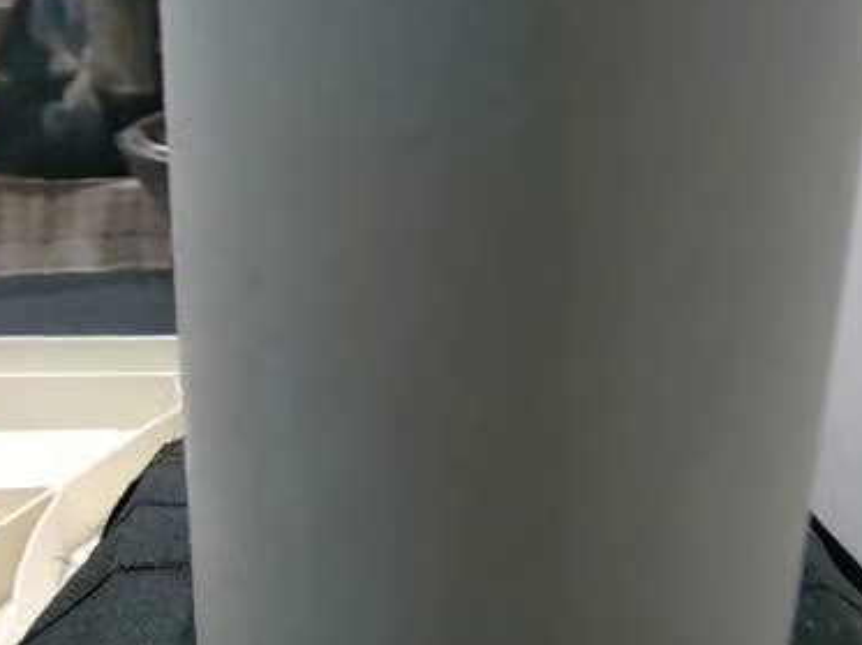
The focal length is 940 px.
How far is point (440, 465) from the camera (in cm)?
5.3
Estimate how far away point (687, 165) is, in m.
0.049
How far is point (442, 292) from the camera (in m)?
0.050
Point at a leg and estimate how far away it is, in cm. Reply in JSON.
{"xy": [500, 315], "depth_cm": 5.0}
